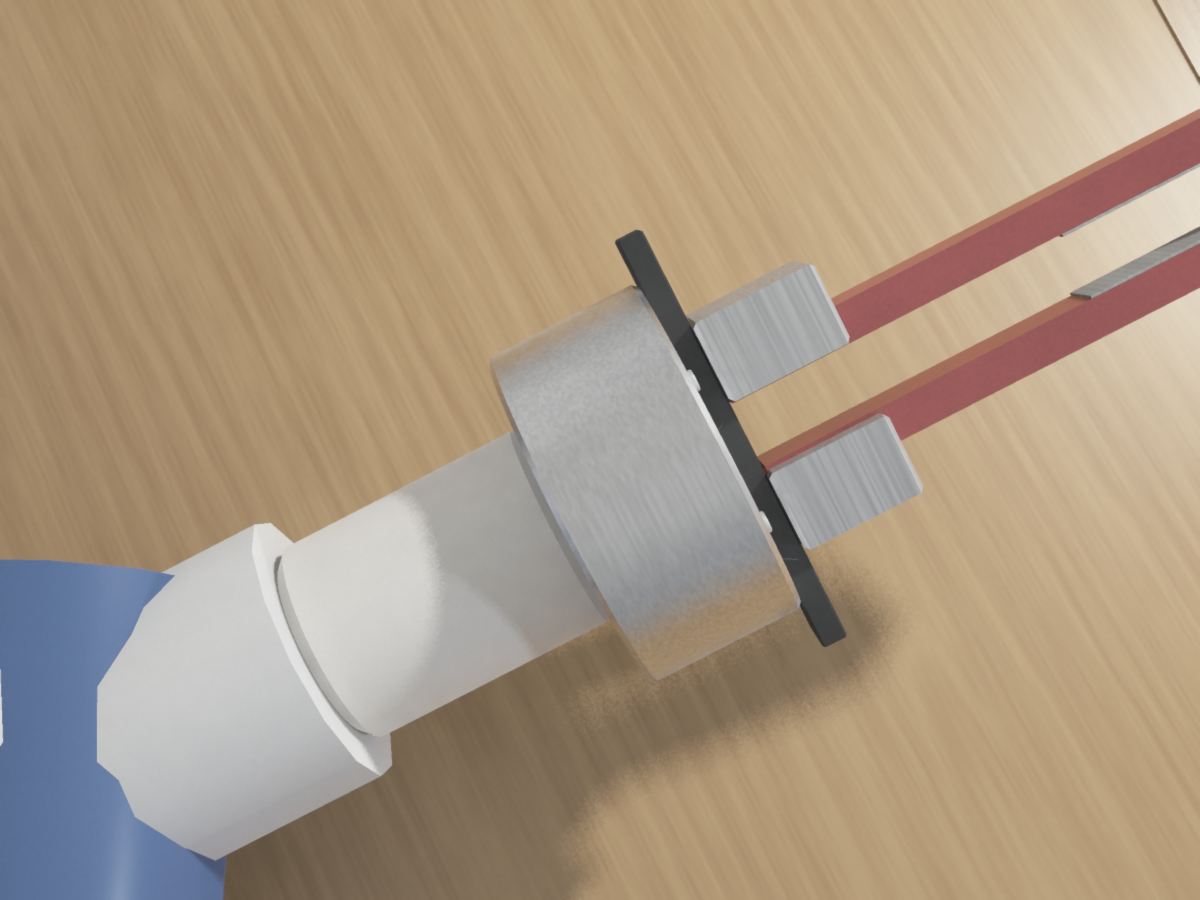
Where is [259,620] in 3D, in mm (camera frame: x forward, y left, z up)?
(336, 70, -35)

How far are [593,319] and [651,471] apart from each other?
0.132ft

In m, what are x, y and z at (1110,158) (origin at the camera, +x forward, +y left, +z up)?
(0.356, -0.111, 0.063)

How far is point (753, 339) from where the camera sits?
0.346 metres

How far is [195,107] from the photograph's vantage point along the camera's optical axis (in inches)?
19.08

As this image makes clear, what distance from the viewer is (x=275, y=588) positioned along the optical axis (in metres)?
0.350

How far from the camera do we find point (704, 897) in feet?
1.391

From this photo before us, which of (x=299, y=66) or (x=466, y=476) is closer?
(x=466, y=476)

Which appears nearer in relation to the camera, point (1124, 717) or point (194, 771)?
point (194, 771)

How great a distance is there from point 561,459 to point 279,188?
7.55 inches

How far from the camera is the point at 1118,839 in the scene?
0.427 meters

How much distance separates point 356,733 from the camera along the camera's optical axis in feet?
1.164

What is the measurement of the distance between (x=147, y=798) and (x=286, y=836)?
9.7 centimetres

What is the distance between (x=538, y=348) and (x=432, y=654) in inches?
2.67

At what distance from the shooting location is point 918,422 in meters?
0.355

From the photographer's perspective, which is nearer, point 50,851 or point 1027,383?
point 50,851

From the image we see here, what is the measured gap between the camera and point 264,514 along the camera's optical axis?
452mm

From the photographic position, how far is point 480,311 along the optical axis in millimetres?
467

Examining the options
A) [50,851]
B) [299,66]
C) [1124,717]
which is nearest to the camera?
[50,851]

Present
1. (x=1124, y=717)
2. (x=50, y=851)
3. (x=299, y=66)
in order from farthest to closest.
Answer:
(x=299, y=66) > (x=1124, y=717) > (x=50, y=851)

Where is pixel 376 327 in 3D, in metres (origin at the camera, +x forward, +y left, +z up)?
(0.466, 0.063, 0.035)

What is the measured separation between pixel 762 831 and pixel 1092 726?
92 millimetres

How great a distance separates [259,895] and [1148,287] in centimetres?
26.5
